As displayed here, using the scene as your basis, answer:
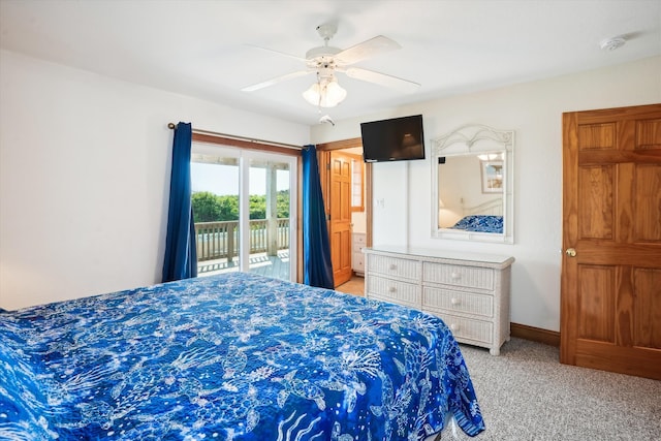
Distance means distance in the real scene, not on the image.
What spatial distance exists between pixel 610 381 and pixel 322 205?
139 inches

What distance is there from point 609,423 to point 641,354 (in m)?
0.87

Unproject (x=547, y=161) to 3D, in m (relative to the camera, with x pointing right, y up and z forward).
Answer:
(2.01, 0.54, 3.21)

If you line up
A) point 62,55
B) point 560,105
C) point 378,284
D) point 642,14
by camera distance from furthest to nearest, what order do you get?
point 378,284
point 560,105
point 62,55
point 642,14

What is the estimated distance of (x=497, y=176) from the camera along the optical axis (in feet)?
11.4

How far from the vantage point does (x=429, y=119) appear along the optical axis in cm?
392

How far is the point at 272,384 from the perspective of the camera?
1081mm

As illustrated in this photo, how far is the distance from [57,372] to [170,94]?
305 cm

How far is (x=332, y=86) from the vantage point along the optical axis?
229cm

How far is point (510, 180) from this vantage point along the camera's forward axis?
11.1 ft

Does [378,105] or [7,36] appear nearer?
[7,36]

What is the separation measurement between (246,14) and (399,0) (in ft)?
2.97

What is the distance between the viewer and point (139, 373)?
1.16m

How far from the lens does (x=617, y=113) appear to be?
8.50 feet

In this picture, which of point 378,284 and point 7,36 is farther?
point 378,284

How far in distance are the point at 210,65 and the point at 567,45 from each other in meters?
2.72

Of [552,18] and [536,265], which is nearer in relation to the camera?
[552,18]

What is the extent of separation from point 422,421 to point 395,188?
121 inches

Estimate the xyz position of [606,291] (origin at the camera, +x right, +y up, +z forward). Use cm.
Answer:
(213, -55, 267)

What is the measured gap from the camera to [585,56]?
2.68 metres

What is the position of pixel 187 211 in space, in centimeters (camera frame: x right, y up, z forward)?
(-144, 9, 349)

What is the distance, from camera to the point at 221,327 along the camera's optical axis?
1.59 metres

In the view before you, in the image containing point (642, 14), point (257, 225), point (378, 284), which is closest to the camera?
point (642, 14)
